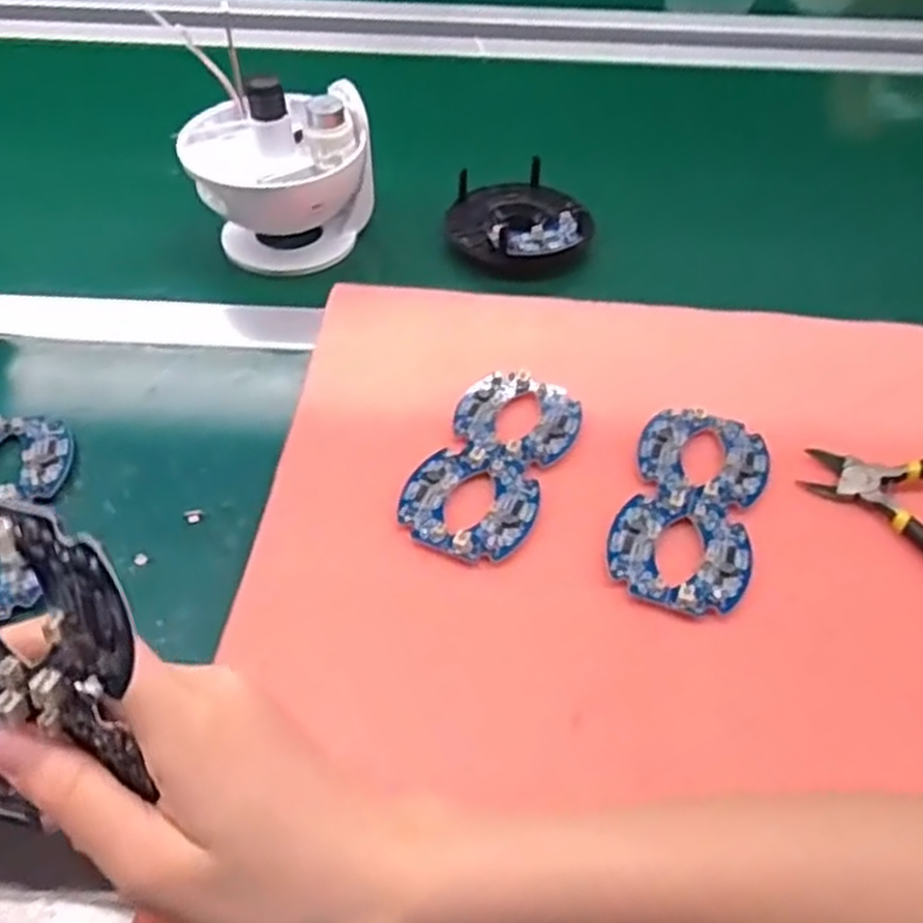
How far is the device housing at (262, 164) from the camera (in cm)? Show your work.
Endpoints: (177, 158), (372, 158)
Actual size: about 13.2 cm
Apparent size = 372 - 177 = 195 px
Focal length: about 820 px
Depth = focal length * actual size / apparent size = 820 * 13.2 / 195 = 55.5 cm
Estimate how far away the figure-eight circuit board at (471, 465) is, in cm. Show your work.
Endpoints: (531, 377), (442, 554)
Actual size: about 10.5 cm
Apparent size = sqrt((531 - 442)^2 + (554 - 377)^2) = 198 px
Depth = focal length * actual size / apparent size = 820 * 10.5 / 198 = 43.5 cm
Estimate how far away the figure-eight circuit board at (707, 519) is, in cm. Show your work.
Endpoints: (722, 418), (661, 608)
Actual size: about 10.2 cm
Apparent size = sqrt((722 - 661)^2 + (608 - 418)^2) = 200 px
Depth = focal length * actual size / apparent size = 820 * 10.2 / 200 = 41.8 cm
